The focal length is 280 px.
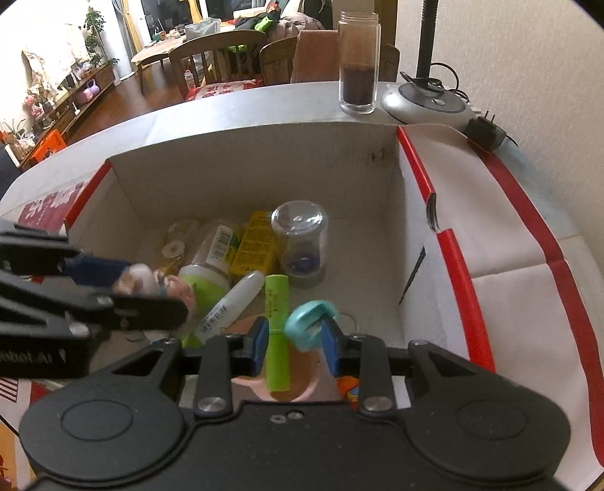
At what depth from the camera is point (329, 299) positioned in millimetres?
232

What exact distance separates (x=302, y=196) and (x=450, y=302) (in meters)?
0.177

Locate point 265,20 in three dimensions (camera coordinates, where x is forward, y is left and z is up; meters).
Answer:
(1.309, 0.199, 1.516)

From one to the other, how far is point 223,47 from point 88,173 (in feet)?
3.113

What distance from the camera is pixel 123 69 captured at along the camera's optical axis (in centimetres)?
302.7

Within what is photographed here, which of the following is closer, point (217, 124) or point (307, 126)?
point (307, 126)

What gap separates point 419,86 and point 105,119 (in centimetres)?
334.7

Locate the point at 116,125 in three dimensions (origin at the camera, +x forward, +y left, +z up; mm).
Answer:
(504, 423, 308)

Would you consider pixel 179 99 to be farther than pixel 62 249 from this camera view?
Yes

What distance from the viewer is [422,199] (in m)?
0.158

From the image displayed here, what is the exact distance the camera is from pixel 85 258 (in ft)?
0.426

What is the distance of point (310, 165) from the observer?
0.236 m

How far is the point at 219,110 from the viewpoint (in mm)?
463

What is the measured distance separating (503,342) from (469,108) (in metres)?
0.410

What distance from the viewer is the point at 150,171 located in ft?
0.783

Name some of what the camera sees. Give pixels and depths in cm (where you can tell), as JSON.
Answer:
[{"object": "white cardboard box", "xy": [245, 170], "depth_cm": 24.1}, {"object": "yellow carton", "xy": [253, 246], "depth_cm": 23.3}, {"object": "green tube", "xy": [278, 325]}, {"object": "green cap", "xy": [209, 291], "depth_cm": 20.7}, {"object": "black plug adapter", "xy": [485, 132], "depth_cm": 32.7}, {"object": "clear cup", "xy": [300, 230]}]

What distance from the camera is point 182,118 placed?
465 millimetres

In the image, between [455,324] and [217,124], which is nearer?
[455,324]
